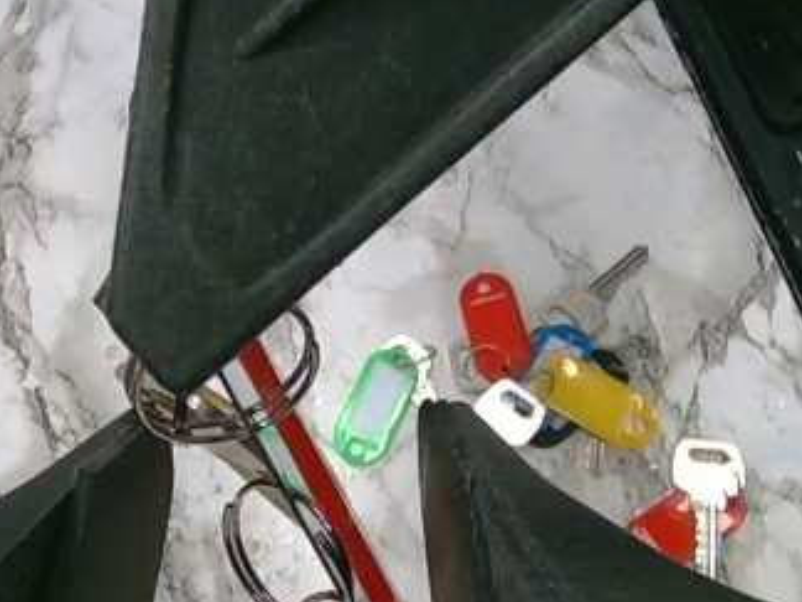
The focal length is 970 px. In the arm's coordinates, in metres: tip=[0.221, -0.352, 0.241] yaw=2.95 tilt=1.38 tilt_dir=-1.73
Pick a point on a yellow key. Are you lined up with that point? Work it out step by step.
Yellow key: pixel (592, 400)
Going straight down, the gripper lands at: (293, 423)
Offset right in the picture ≈ 0.065 m
Offset up in the picture ≈ 0.085 m
Picture right, in the arm's axes = (cos(yaw), sin(yaw)) = (cos(2.95), sin(2.95)) = (-0.982, 0.190)
Picture up, in the arm's axes = (-sin(yaw), cos(yaw)) = (-0.190, -0.982)
Move = offset right * picture right + offset up * picture up = 0.065 * (-0.982, 0.190) + 0.085 * (-0.190, -0.982) = (-0.080, -0.071) m
New position = tip + move = (0.221, -0.352) + (-0.080, -0.071) = (0.141, -0.423) m
Length of the move = sqrt((-0.080)^2 + (-0.071)^2) = 0.107 m
Lined up (within 0.02 m)? 0.107 >= 0.02, so no
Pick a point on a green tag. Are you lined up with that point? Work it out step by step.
Green tag: pixel (372, 414)
Going straight down, the gripper lands at: (293, 423)
Offset right in the picture ≈ -0.019 m, after correcting for the viewing angle (in raw pixels, the point is right of the landing spot)
Offset up in the picture ≈ 0.089 m
Picture right, in the arm's axes = (cos(yaw), sin(yaw)) = (cos(2.95), sin(2.95)) = (-0.982, 0.190)
Picture up, in the arm's axes = (-sin(yaw), cos(yaw)) = (-0.190, -0.982)
Move = offset right * picture right + offset up * picture up = -0.019 * (-0.982, 0.190) + 0.089 * (-0.190, -0.982) = (0.002, -0.091) m
New position = tip + move = (0.221, -0.352) + (0.002, -0.091) = (0.223, -0.443) m
Length of the move = sqrt(0.002^2 + (-0.091)^2) = 0.091 m
Lined up (within 0.02 m)? 0.091 >= 0.02, so no
